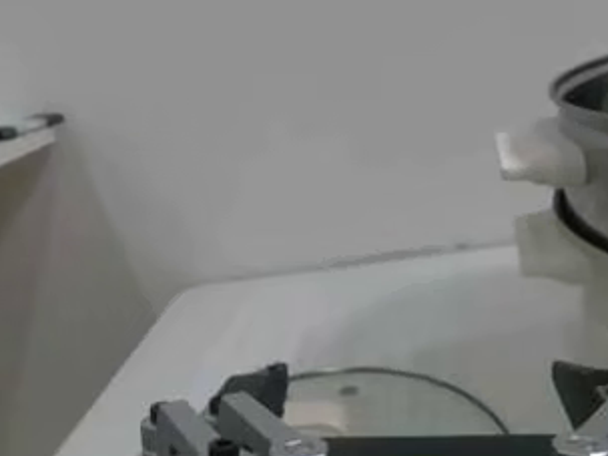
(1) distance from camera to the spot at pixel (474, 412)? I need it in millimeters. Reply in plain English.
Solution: The estimated depth of the spot at pixel (474, 412) from the camera is 455 mm.
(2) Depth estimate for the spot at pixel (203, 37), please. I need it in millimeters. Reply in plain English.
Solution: From where the picture was taken, the spot at pixel (203, 37) is about 698 mm away.
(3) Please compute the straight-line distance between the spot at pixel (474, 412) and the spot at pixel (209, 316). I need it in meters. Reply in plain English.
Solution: Straight-line distance, the spot at pixel (474, 412) to the spot at pixel (209, 316): 0.332 m.
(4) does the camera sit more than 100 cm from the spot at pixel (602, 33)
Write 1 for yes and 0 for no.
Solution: 0
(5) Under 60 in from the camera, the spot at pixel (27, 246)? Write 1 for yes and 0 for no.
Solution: 1
